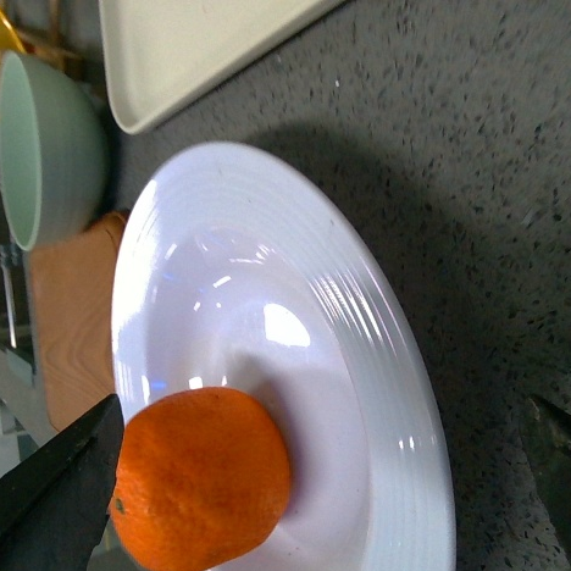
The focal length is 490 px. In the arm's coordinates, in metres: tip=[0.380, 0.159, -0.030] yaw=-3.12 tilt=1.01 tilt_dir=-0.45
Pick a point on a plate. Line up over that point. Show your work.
Plate: pixel (393, 404)
Going straight down, the gripper lands at: (401, 384)
Offset right in the picture ≈ -0.003 m
Offset up in the picture ≈ -0.007 m
Picture right, in the arm's axes = (cos(yaw), sin(yaw)) = (cos(-3.12), sin(-3.12)) = (-1.000, -0.022)
Picture up, in the arm's axes = (-sin(yaw), cos(yaw)) = (0.022, -1.000)
Move = offset right × picture right + offset up × picture up = -0.003 × (-1.000, -0.022) + (-0.007) × (0.022, -1.000) = (0.003, 0.007) m
Goal = tip + move = (0.380, 0.159) + (0.003, 0.007) = (0.383, 0.166) m
Distance to move = √(0.003² + 0.007²) = 0.008 m
Lined up before the move (within 0.02 m)? 0.008 < 0.02, so yes
